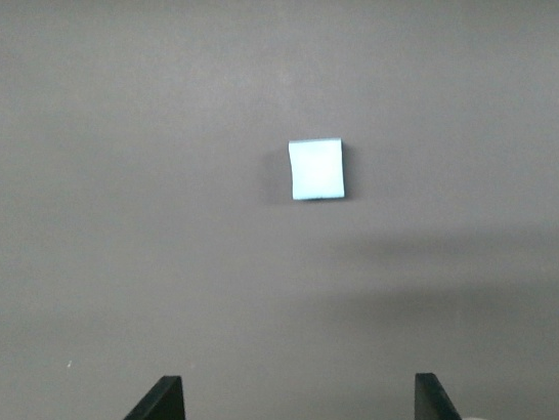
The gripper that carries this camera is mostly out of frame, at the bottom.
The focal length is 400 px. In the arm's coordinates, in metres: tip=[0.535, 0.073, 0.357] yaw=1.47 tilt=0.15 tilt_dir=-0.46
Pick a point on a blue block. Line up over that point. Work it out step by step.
Blue block: at (316, 169)
Where the gripper would land: (332, 235)
Gap right in the image ≈ -0.014 m
Gap up in the image ≈ 0.086 m
Image right, in the arm's axes = (cos(yaw), sin(yaw)) = (cos(1.47), sin(1.47)) = (0.101, 0.995)
Image up, in the arm's axes = (-sin(yaw), cos(yaw)) = (-0.995, 0.101)
Move = gap right × image right + gap up × image up = -0.014 × (0.101, 0.995) + 0.086 × (-0.995, 0.101) = (-0.087, -0.005) m
Goal = tip + move = (0.535, 0.073) + (-0.087, -0.005) = (0.448, 0.068) m
Distance to move = √((-0.087)² + (-0.005)²) = 0.087 m
Already lined up (within 0.02 m)? 0.087 ≥ 0.02, so no
